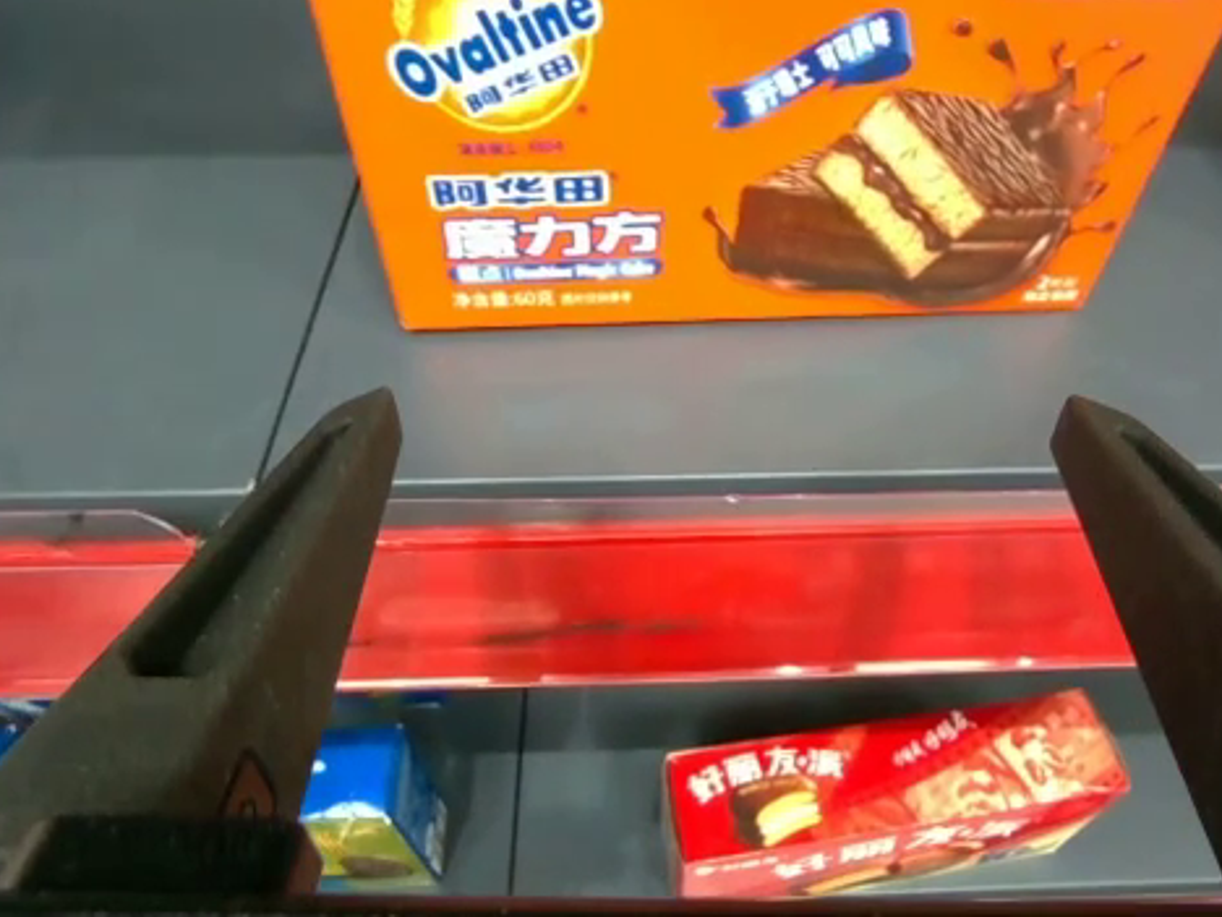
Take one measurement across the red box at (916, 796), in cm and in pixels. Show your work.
Physical size ≈ 24.5 cm
Edges: (671, 835), (1120, 764)
Size in the image = √((1120 − 671)² + (835 − 764)²) = 455 px
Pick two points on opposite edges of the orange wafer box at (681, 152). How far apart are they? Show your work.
Physical size ≈ 18.1 cm
Edges: (353, 152), (1160, 152)
Size in the image = 1160 − 353 = 807 px
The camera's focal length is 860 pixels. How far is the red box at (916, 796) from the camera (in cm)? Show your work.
Depth = focal length × physical size ÷ size in the image = 860 × 24.5 ÷ 455 = 46.3 cm
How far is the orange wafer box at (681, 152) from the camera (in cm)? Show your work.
Depth = focal length × physical size ÷ size in the image = 860 × 18.1 ÷ 807 = 19.3 cm
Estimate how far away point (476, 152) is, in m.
0.18
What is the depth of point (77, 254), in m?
0.24
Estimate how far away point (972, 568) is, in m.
0.19
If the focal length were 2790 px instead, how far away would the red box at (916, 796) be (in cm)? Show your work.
Depth = focal length × physical size ÷ size in the image = 2790 × 24.5 ÷ 455 = 150.2 cm
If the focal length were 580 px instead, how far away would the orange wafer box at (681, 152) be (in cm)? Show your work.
Depth = focal length × physical size ÷ size in the image = 580 × 18.1 ÷ 807 = 13.0 cm
